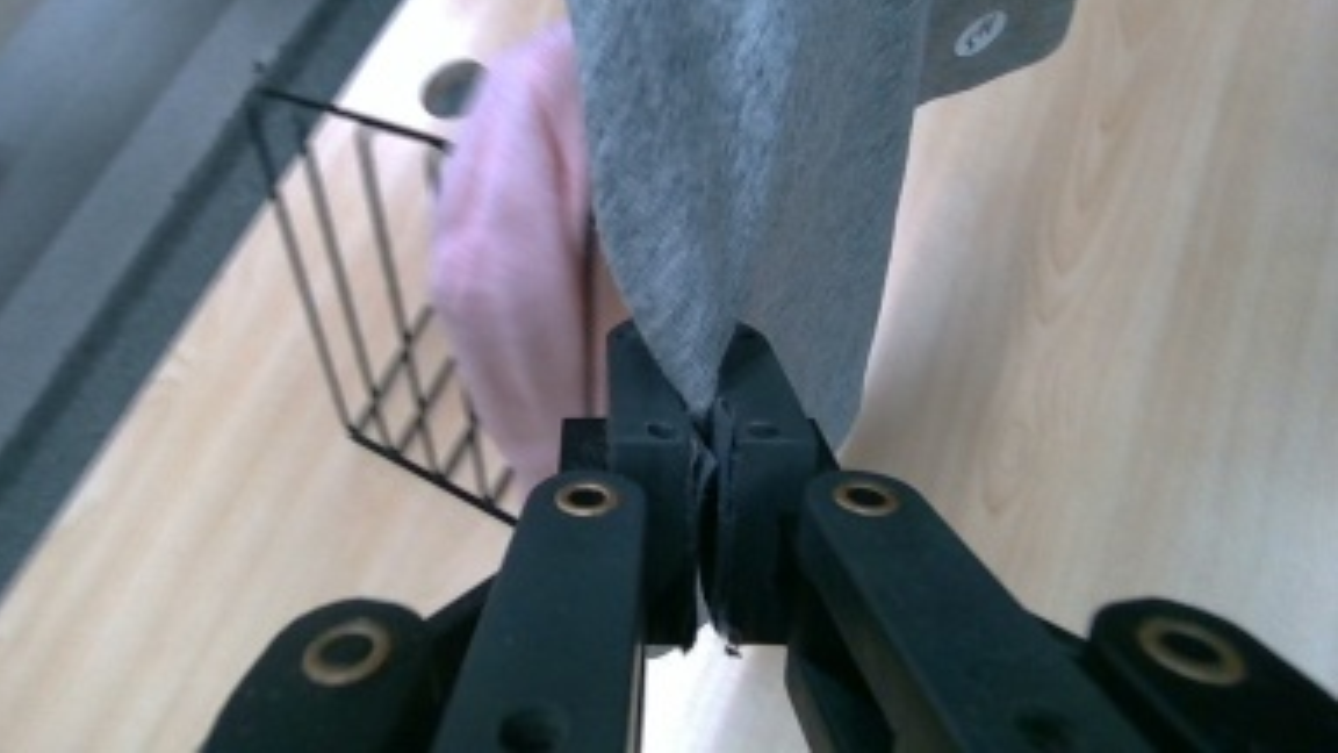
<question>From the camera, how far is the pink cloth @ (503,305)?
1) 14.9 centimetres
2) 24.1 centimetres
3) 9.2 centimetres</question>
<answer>2</answer>
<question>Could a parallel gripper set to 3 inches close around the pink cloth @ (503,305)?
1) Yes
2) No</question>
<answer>1</answer>
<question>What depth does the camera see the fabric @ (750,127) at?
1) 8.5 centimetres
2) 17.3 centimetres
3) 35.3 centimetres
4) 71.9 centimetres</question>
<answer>1</answer>
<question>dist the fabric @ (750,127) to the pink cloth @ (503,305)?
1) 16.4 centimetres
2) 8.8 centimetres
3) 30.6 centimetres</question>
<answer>1</answer>
